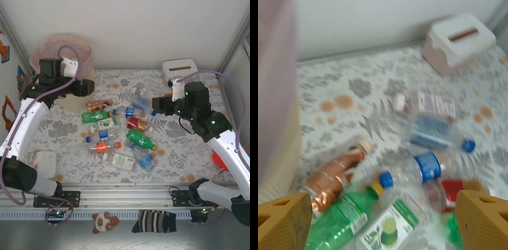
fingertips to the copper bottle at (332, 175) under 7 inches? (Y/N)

N

